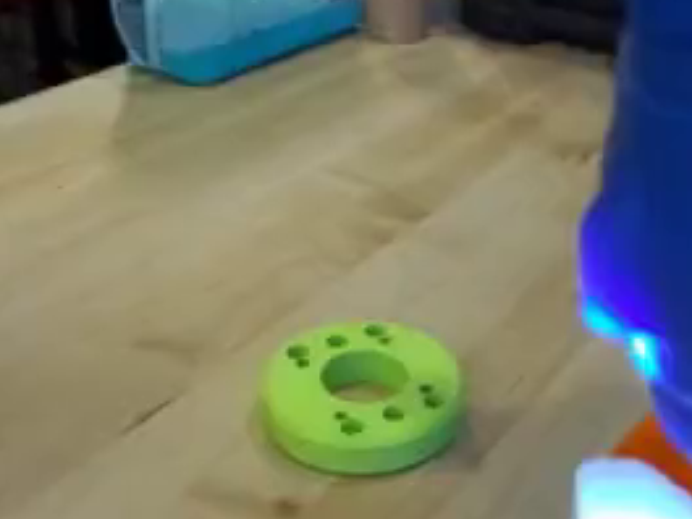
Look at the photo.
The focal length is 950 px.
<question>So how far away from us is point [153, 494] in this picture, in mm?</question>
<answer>about 398 mm</answer>
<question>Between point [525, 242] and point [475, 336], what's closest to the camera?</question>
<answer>point [475, 336]</answer>
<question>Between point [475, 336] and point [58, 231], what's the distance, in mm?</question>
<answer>about 249 mm</answer>
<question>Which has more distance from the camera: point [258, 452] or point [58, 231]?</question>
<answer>point [58, 231]</answer>
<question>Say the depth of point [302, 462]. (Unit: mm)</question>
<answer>about 407 mm</answer>
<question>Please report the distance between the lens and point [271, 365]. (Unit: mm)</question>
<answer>about 434 mm</answer>
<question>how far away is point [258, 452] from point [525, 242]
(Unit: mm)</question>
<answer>about 232 mm</answer>
